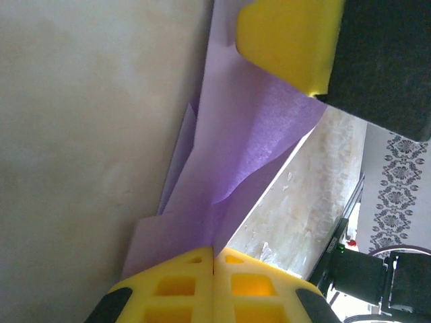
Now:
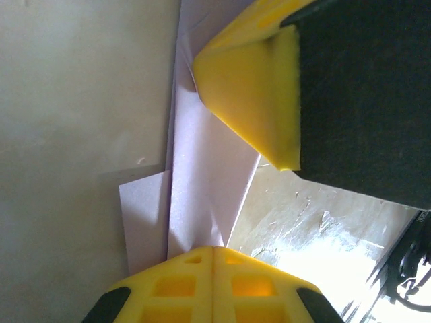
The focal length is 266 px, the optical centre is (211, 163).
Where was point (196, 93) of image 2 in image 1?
moved
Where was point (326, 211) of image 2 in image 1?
[265, 243]
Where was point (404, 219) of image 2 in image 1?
[318, 250]
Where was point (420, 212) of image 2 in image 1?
[329, 243]
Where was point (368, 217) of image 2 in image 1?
[295, 248]
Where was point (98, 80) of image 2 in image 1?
[103, 112]
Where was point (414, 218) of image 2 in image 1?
[324, 250]
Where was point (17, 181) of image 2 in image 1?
[10, 207]
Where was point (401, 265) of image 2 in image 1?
hidden
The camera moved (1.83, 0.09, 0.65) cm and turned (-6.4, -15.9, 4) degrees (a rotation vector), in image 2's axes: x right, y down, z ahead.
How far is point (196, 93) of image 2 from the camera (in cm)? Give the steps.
Match in image 1: it moved, so can't triangulate
Estimated depth ≈ 8.4 cm
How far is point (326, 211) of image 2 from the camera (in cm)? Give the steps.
Match in image 1: (265, 243)
Lens distortion: small
Corrected for the turn = (265, 243) rotated by (6.4, 15.9, -4) degrees = (351, 211)
Shift in x = 351 - 326 = 25 px
Pixels from centre = 351 - 211 = 140 px
Depth = (focal length · move right - pixels from centre · move ahead) / shift = (266 · 1.83 - 140 · 0.65) / 25 = (486.78 - 91) / 25 = 395.78 / 25 = 15.8 cm
